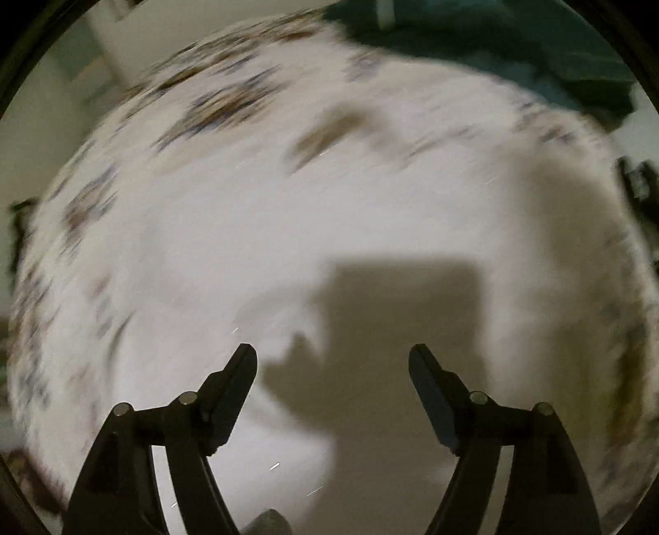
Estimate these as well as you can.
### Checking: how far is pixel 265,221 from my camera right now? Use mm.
220 mm.

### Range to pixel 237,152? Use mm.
257 mm.

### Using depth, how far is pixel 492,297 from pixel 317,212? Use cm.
17.1 cm.

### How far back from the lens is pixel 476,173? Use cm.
22.5 cm.

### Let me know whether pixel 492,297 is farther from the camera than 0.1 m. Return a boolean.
True

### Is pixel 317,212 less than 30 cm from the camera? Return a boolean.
True

